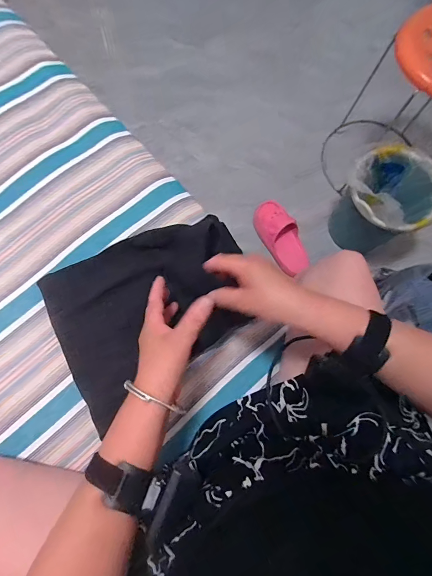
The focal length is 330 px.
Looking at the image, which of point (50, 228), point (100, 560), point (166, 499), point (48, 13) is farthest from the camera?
point (48, 13)

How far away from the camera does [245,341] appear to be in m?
0.51

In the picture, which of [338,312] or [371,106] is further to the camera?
[371,106]

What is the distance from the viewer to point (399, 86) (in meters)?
1.17

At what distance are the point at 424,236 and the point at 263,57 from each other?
0.87m

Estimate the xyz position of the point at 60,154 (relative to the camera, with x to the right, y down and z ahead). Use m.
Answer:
(-0.284, -0.243, 0.612)

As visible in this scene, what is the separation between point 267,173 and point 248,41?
50.4 cm

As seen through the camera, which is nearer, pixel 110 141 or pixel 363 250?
pixel 110 141

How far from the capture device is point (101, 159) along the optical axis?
0.61 meters

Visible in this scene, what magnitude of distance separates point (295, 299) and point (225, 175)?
109.2 cm

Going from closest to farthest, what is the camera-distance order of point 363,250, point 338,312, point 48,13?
1. point 338,312
2. point 363,250
3. point 48,13

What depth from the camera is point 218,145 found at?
4.319 ft

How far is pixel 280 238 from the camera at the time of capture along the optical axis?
1.08 metres

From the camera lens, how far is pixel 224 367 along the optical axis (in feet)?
1.68

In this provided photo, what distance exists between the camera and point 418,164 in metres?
0.97

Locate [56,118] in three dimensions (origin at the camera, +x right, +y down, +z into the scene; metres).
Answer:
(-0.293, -0.310, 0.619)

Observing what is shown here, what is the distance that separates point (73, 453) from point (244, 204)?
111.0 cm

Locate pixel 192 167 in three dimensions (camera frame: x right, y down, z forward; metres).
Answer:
(-0.095, -0.486, 1.379)

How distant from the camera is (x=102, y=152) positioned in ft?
2.02

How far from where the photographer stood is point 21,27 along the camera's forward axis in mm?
701

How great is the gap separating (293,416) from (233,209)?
42.40 inches

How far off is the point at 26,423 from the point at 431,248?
4.014ft
